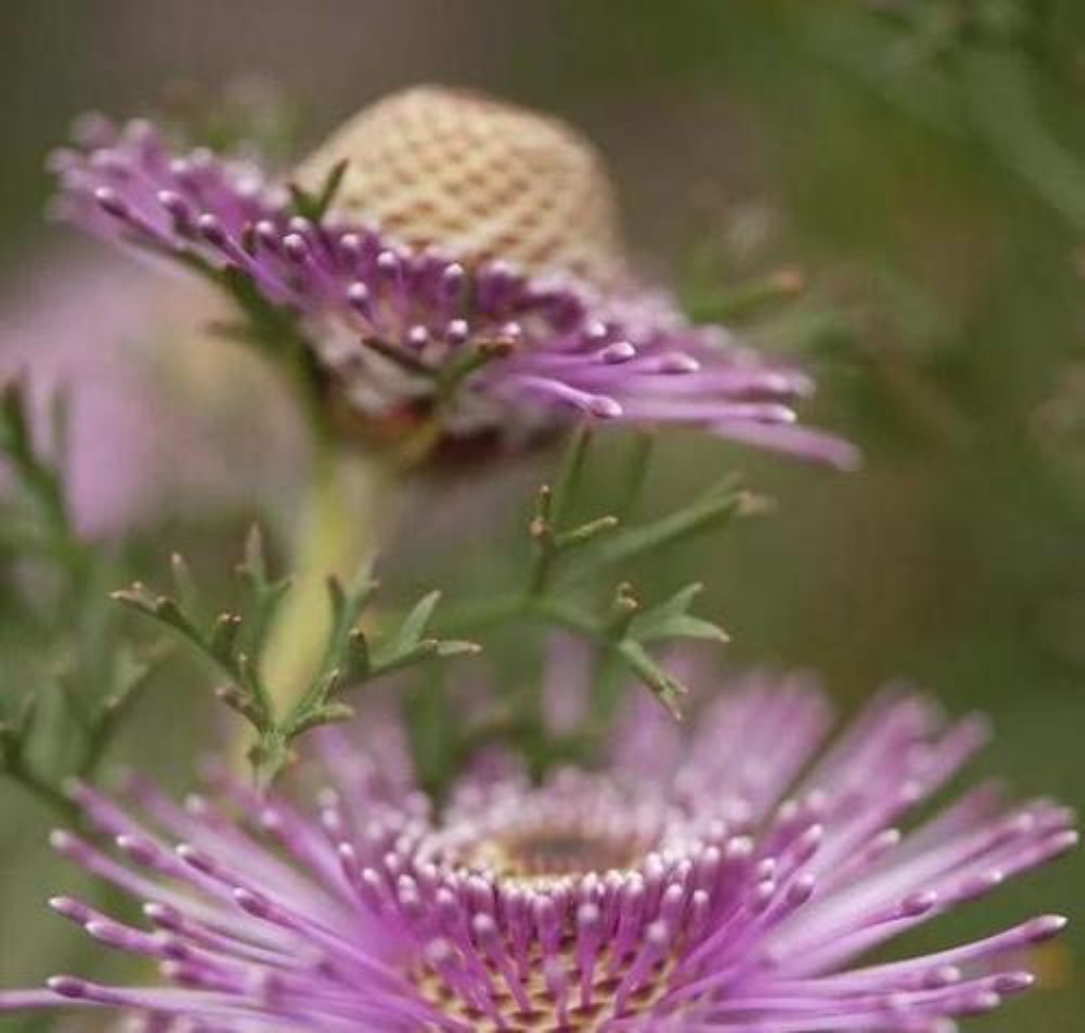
Measured from the camera, the honeycomb textured cone is 18.9 cm away.
A grasp on the green stem @ (326, 554) requires a jaw opening of about 0.4 cm.
Measured end to end, the purple flower @ (445, 278) is approximately 4.5 cm.
The distance between the camera and the green stem @ (326, 554) comes out to 19.5 cm.
